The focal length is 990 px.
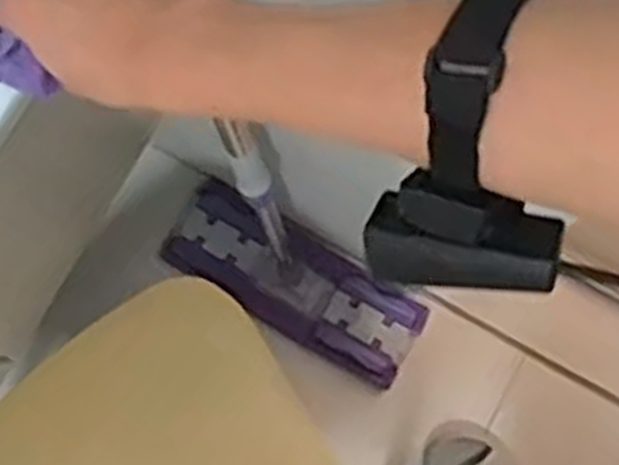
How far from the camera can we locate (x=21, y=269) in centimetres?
117.3

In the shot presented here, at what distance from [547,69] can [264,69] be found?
0.384 ft

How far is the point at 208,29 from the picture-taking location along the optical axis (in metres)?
0.405

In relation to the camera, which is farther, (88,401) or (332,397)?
(332,397)

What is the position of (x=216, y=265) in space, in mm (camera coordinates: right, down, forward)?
(-120, 42, 1274)

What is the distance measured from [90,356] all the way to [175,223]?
405mm

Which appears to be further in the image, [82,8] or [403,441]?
[403,441]

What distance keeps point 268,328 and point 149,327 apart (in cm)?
40.2

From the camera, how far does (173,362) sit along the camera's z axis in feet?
2.909

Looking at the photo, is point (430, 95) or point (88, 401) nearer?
point (430, 95)

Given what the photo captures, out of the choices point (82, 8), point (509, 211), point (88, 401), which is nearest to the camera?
point (509, 211)

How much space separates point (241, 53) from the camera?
1.291ft

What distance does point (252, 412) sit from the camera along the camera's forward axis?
2.922ft

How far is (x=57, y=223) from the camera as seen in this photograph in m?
1.198

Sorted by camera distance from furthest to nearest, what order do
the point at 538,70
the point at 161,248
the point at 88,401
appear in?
1. the point at 161,248
2. the point at 88,401
3. the point at 538,70

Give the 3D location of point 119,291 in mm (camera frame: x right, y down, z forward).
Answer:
(-238, 74, 1231)

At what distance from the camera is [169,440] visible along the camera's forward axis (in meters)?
0.881

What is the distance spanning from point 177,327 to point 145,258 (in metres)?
0.372

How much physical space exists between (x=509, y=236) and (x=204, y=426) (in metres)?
0.575

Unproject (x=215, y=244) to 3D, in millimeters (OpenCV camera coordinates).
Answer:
(-121, 15, 1273)

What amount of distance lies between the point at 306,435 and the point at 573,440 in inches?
19.71

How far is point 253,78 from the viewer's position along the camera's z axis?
392mm

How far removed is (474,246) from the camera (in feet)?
1.200
